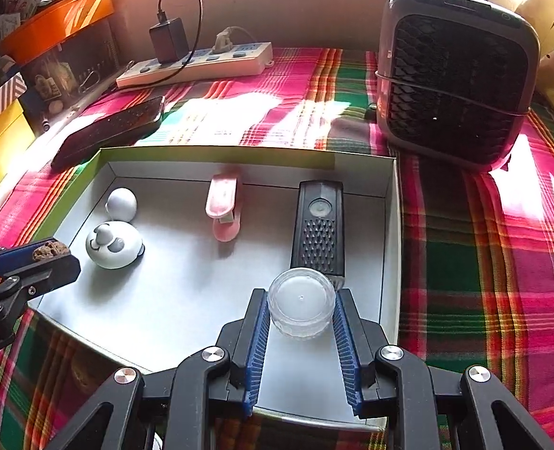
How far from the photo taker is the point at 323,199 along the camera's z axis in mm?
166

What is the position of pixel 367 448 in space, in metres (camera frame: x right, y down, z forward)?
(0.040, 0.104, 0.102)

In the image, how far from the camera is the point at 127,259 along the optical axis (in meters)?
0.17

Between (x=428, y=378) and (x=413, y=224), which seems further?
(x=413, y=224)

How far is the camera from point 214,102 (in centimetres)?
31.2

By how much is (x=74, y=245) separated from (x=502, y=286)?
0.31 m

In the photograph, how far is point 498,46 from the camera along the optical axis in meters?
0.12

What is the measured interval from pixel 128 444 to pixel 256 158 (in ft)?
0.57

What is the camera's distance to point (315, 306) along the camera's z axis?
0.363 feet

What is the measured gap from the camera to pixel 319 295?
0.11 metres

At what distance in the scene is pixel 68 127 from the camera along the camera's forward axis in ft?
1.21

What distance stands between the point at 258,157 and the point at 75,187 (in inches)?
6.17

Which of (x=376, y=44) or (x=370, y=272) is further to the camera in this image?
(x=376, y=44)

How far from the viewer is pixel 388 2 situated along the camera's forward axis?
0.15 m

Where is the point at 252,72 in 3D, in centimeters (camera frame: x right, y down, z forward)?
(-3.5, -20.0, 34.8)

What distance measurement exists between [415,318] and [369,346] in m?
0.08

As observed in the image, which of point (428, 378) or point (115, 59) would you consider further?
point (115, 59)

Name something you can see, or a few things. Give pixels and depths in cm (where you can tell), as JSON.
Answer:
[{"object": "pink clip", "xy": [223, 205], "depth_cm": 17.1}, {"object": "clear round jar", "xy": [302, 302]}, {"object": "shallow box", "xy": [390, 238]}]
